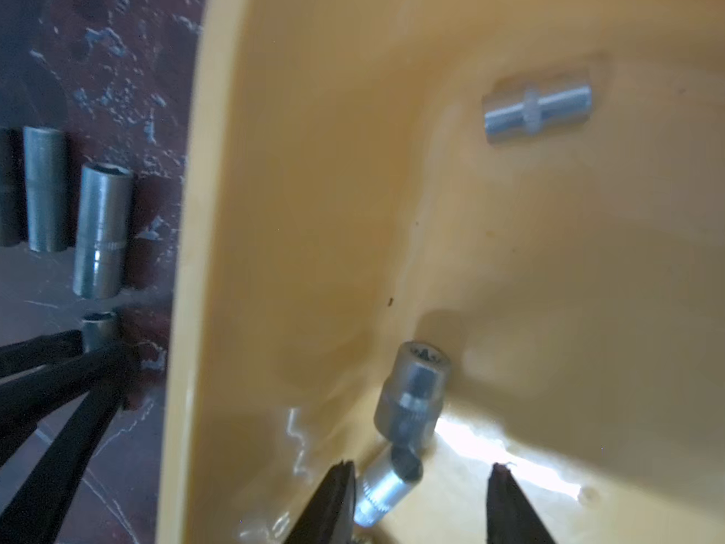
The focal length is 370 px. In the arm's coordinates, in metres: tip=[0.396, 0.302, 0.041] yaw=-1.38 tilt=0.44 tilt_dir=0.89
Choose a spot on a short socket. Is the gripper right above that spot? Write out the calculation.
Short socket: at (415, 386)
Going straight down, the gripper lands at: (439, 437)
Error right in the image: about -0.004 m
Error up in the image: about 0.020 m
Image right, in the arm's axes = (cos(yaw), sin(yaw)) = (cos(-1.38), sin(-1.38)) = (0.190, -0.982)
Image up, in the arm's axes = (-sin(yaw), cos(yaw)) = (0.982, 0.190)
Move = error right * image right + error up * image up = -0.004 * (0.190, -0.982) + 0.020 * (0.982, 0.190) = (0.019, 0.008) m
Target = tip + move = (0.396, 0.302) + (0.019, 0.008) = (0.415, 0.310) m
Length of the move = sqrt(0.019^2 + 0.008^2) = 0.021 m
Lined up (within 0.02 m)? 0.021 >= 0.02, so no
